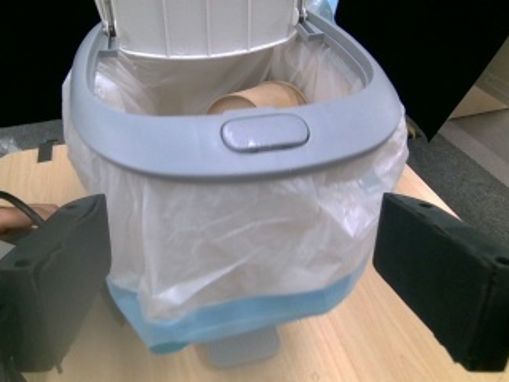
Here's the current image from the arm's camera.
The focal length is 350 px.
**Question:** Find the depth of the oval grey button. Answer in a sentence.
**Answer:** From the viewpoint of this photo, the oval grey button is 0.157 m away.

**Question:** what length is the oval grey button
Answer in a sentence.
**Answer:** The length of the oval grey button is about 0.040 m.

